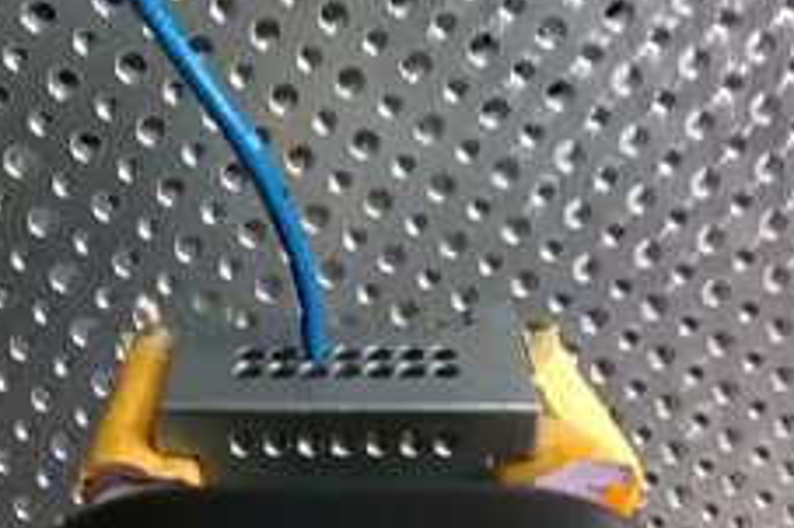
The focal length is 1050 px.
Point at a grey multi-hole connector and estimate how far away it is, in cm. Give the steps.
Pixel: (400, 414)
Edge pixels: (160, 421), (533, 389)
Apparent span = √((533 − 160)² + (421 − 389)²) = 374 px
Real span ≈ 4.1 cm
Depth = focal length × real span / apparent span = 1050 × 4.1 / 374 = 11.5 cm
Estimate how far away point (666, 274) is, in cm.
34.3
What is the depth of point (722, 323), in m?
0.352
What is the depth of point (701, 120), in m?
0.327
